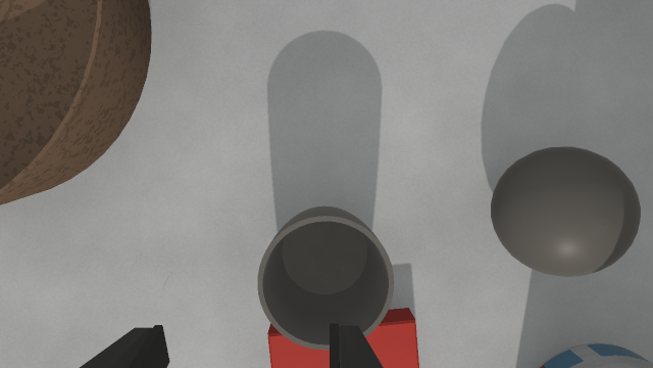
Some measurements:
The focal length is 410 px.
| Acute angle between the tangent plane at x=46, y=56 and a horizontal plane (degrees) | 0 |
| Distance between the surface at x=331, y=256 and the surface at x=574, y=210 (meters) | 0.085 |
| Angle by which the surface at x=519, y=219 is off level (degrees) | 63 |
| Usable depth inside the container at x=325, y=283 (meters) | 0.039 |
